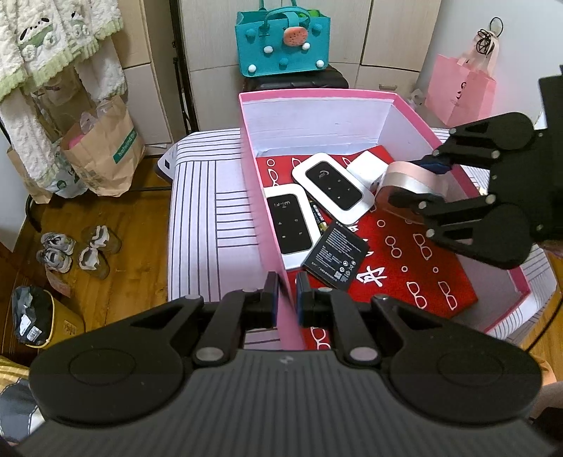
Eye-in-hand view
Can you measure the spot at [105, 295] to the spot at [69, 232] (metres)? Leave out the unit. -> 0.454
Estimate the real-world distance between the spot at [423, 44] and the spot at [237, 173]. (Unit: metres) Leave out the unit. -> 1.181
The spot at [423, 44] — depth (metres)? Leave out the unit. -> 0.908
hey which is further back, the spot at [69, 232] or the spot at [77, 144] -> spot at [69, 232]
